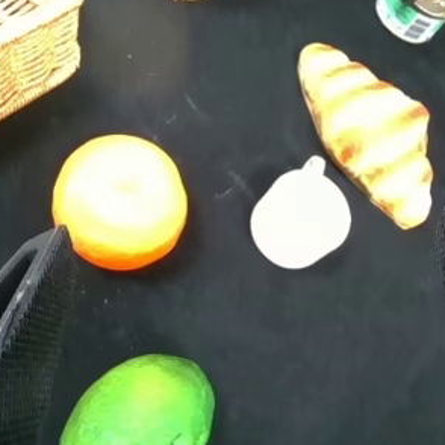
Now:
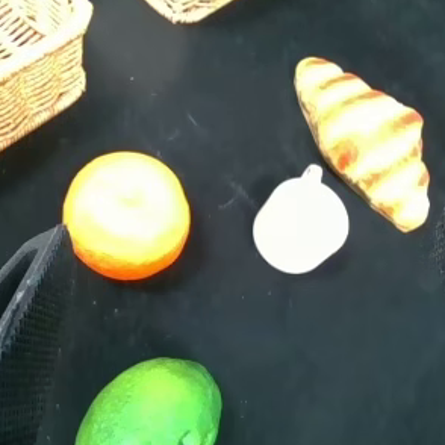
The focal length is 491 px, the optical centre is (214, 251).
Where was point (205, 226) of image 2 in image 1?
[201, 216]
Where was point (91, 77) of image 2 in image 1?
[86, 53]
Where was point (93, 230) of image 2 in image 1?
[84, 217]
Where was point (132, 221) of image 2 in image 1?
[127, 209]
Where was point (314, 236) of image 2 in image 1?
[314, 231]
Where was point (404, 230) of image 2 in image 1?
[405, 228]
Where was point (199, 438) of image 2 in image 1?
[190, 440]
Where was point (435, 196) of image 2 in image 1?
[437, 193]
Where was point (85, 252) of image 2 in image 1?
[76, 240]
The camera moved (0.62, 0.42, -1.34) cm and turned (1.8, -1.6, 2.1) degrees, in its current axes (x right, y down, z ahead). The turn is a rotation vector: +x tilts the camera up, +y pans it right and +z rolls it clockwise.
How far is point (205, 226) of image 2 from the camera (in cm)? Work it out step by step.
In image 1: (201, 216)
Lens distortion: small
Corrected for the turn = (201, 216) rotated by (-1.8, 1.6, -2.1) degrees = (214, 232)
Parallax in x = 214 - 205 = 9 px, too small to triangulate
Estimated depth ≈ 33.1 cm
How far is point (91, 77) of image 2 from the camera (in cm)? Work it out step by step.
In image 1: (86, 53)
Lens distortion: small
Corrected for the turn = (86, 53) rotated by (-1.8, 1.6, -2.1) degrees = (95, 76)
Parallax in x = 95 - 91 = 4 px, too small to triangulate
Estimated depth ≈ 35.6 cm
